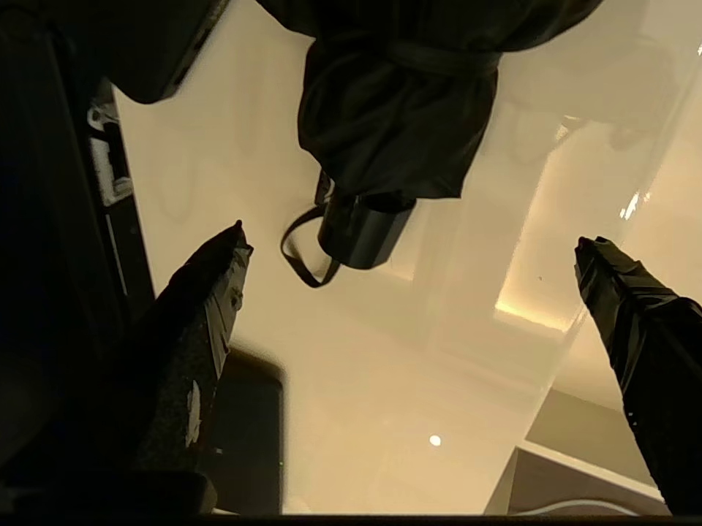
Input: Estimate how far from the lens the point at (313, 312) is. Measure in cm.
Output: 29.2 cm
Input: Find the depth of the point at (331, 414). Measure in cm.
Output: 33.3 cm
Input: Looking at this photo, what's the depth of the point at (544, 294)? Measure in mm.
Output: 232 mm
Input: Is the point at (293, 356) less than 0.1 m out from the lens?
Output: no
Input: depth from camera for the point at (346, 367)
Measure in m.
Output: 0.306 m
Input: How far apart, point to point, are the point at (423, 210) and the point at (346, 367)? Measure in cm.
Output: 12.5 cm
